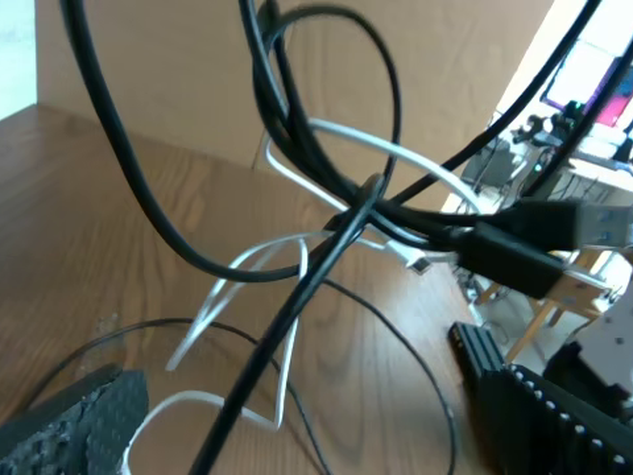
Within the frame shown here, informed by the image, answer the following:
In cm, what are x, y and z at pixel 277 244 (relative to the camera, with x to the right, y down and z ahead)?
(-5.9, 1.1, 64.9)

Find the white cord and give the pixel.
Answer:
[303, 256]

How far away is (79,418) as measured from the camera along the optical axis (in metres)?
0.08

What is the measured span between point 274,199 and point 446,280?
0.34 meters

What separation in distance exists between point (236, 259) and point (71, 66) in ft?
1.61

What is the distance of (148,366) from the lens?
1.349ft

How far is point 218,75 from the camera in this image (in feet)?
2.52

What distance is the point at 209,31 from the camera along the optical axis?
728mm

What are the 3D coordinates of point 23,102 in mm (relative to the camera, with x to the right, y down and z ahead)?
(-512, -236, 740)

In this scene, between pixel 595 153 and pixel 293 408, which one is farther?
pixel 595 153

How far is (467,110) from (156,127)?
0.60 metres

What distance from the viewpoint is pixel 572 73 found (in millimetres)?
2384

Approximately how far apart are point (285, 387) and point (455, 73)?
0.63m

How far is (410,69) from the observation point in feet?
2.54

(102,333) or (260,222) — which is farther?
(260,222)

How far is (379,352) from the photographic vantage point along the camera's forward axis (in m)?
0.54

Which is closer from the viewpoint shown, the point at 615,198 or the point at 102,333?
the point at 102,333

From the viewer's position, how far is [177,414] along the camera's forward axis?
38.0 centimetres

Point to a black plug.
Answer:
[550, 235]
